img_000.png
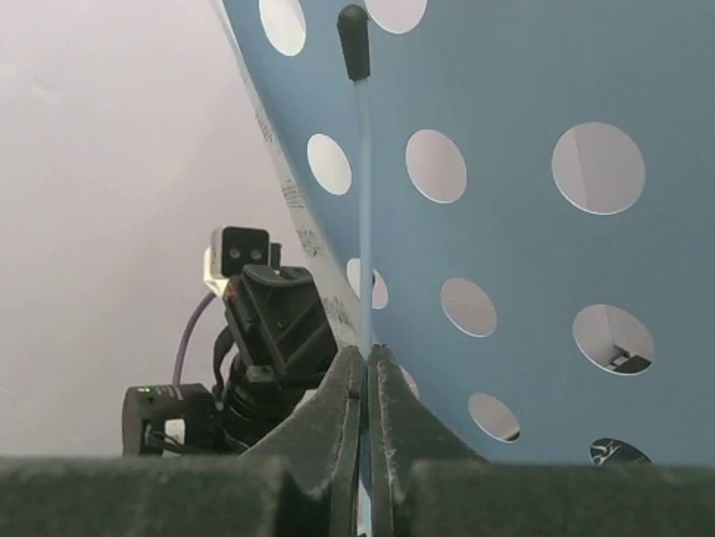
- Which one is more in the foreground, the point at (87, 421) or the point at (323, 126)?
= point at (323, 126)
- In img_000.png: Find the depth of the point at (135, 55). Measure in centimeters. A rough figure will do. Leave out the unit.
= 61
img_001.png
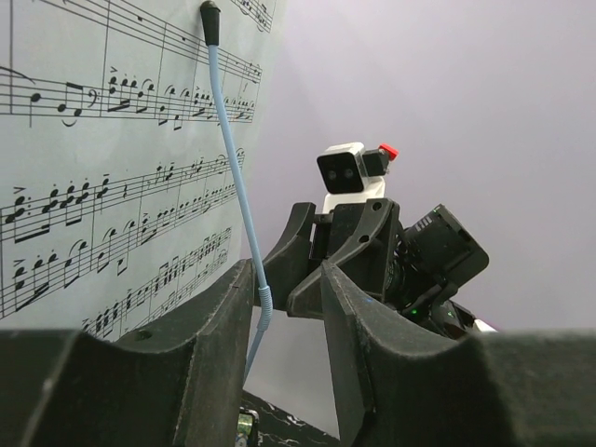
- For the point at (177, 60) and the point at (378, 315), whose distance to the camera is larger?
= point at (177, 60)
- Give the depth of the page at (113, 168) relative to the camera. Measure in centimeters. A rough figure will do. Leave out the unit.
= 10
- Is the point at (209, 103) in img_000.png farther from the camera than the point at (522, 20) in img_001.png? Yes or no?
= Yes
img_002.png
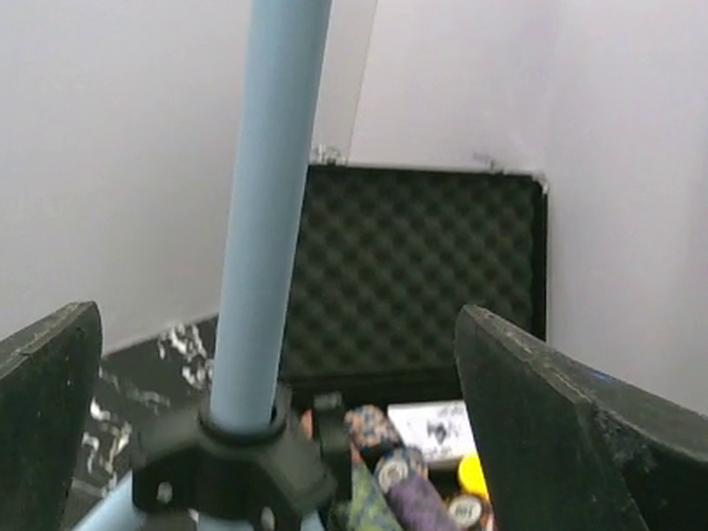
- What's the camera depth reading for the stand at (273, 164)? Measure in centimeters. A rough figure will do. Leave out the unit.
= 17
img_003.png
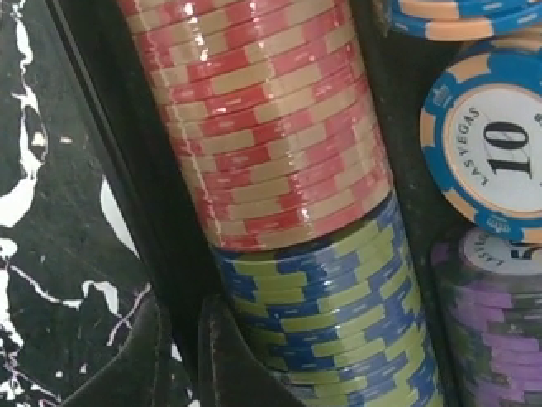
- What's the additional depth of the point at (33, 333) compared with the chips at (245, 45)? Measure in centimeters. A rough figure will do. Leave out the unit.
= 8
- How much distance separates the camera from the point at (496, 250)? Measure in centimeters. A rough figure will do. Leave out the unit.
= 14
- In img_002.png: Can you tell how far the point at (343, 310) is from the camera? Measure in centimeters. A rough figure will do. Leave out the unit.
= 65
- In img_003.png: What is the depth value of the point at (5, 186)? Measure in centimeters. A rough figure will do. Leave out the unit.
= 17
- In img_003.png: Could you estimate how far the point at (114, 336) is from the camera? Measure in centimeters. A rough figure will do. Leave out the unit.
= 18
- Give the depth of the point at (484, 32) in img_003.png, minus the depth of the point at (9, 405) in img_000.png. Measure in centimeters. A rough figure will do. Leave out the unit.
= -53
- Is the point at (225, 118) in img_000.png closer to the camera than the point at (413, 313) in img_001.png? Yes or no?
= No
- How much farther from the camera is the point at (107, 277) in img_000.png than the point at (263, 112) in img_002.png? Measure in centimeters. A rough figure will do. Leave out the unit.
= 49
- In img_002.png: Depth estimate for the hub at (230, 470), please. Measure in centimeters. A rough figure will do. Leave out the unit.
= 19
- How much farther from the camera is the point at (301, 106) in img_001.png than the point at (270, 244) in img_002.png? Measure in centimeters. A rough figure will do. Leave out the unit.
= 44
